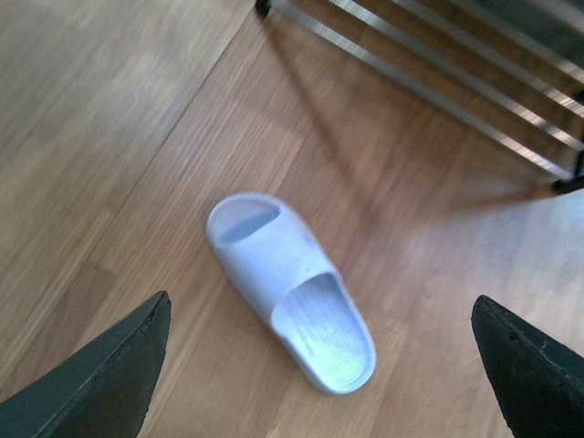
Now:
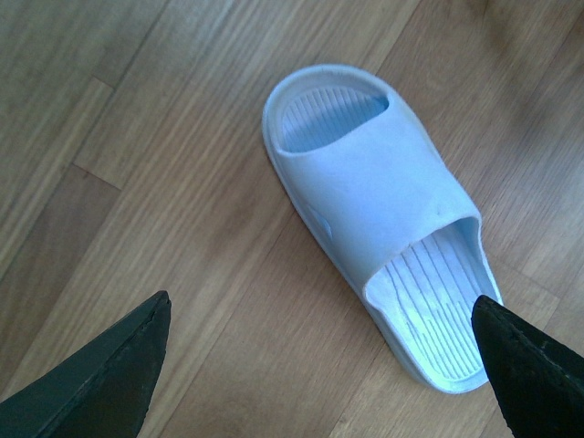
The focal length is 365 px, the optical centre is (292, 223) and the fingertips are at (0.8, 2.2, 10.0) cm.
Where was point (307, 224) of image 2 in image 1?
[237, 289]
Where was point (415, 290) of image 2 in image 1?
[311, 324]
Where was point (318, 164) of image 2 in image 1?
[238, 250]
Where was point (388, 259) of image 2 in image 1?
[280, 300]
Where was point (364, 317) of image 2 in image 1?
[281, 348]
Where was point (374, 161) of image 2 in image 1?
[270, 245]
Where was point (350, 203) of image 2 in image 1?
[257, 270]
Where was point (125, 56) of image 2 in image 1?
[123, 194]
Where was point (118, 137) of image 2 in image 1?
[117, 242]
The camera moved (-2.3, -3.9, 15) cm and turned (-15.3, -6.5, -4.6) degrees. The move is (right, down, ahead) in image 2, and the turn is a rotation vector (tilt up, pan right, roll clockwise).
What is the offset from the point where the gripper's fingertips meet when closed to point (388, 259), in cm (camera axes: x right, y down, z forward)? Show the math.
Same point in image 1: (280, 300)
Lens distortion: small
With the camera's turn undone = (280, 300) rotated by (15.3, 6.5, 4.6) degrees = (319, 202)
Parallax in x = 319 - 388 = -69 px
Pixels from centre = 319 - 292 = 27 px
Depth = (focal length · move right - pixels from centre · move ahead) / parallax = (365 · (-2.3) - 27 · 15) / (-69) = (-839.5 - 405) / (-69) = -1244.5 / (-69) = 18.0 cm
Right of the camera = (x - centre x) · depth / focal length = (388 - 292) · 18.0 / 365 = 4.7 cm
Down from the camera = (y - centre y) · depth / focal length = (259 - 223) · 18.0 / 365 = 1.8 cm
From the fingertips = (right, down, depth) - fingertips = (4.7, 1.8, 18.0) - (0.8, 2.2, 10.0) = (3.9, -0.4, 8.0) cm
Between the fingers? no
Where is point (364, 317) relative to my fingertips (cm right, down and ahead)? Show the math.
Same point in image 1: (281, 348)
Lens distortion: small
With the camera's turn undone = (281, 348) rotated by (15.3, 6.5, 4.6) degrees = (316, 247)
Parallax in y = 247 - 317 = -70 px
Pixels from centre = 247 - 223 = 24 px
Depth = (focal length · move down - pixels from centre · move ahead) / parallax = (365 · (-3.9) - 24 · 15) / (-70) = (-1423.5 - 360) / (-70) = -1783.5 / (-70) = 25.5 cm
Right of the camera = (x - centre x) · depth / focal length = (364 - 292) · 25.5 / 365 = 5.0 cm
Down from the camera = (y - centre y) · depth / focal length = (317 - 223) · 25.5 / 365 = 6.6 cm
From the fingertips = (right, down, depth) - fingertips = (5.0, 6.6, 25.5) - (0.8, 2.2, 10.0) = (4.2, 4.4, 15.5) cm
Between the fingers? no
